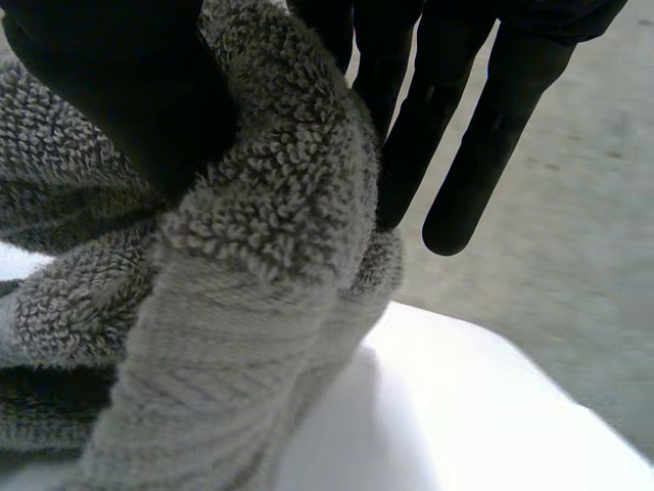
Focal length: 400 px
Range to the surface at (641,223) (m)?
0.482m
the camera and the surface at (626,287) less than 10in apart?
no
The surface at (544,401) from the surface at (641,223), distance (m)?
0.302m
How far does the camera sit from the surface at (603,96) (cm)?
45.6cm
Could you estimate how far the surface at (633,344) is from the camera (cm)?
51.0cm
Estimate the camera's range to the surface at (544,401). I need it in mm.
321mm
